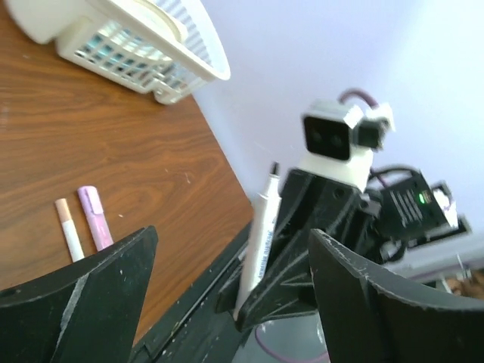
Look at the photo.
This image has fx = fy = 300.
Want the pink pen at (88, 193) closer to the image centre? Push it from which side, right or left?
left
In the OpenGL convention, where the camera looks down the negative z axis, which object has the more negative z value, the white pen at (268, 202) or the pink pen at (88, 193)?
the pink pen
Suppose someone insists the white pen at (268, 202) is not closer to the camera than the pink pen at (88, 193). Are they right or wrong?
wrong
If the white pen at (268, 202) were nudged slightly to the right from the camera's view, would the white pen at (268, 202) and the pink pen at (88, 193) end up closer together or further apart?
further apart
